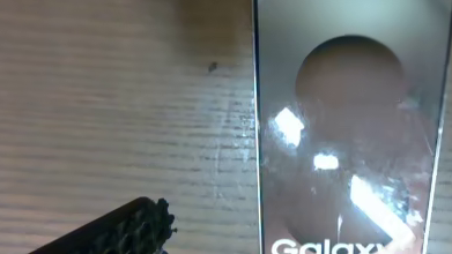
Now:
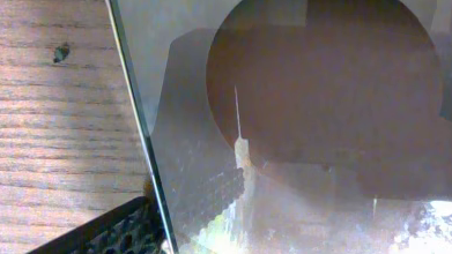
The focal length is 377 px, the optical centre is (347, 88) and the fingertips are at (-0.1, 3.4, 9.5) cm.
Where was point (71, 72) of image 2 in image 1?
[215, 78]
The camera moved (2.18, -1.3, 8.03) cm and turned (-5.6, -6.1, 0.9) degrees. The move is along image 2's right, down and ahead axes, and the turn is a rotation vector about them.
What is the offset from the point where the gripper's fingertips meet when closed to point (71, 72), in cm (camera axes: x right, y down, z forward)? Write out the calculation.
Match in image 1: (215, 78)
Lens distortion: small
With the camera's turn undone = (215, 78) rotated by (5.6, 6.1, -0.9) degrees = (257, 43)
Disparity in x = 257 - 71 = 186 px
Pixels from centre = 257 - 347 = -90 px
Depth = (focal length * move right - pixels from centre * move ahead) / disparity = (377 * 2.18 - (-90) * 8.03) / 186 = (821.86 - (-722.7)) / 186 = 1544.56 / 186 = 8.3 cm
Right of the camera = (x - centre x) * depth / focal length = (71 - 347) * 8.3 / 377 = -6.1 cm
Down from the camera = (y - centre y) * depth / focal length = (72 - 88) * 8.3 / 377 = -0.4 cm
From the fingertips = (right, down, depth) - fingertips = (-6.1, -0.4, 8.3) - (-0.1, 3.4, 9.5) = (-6.0, -3.8, -1.2) cm
Between the fingers? no
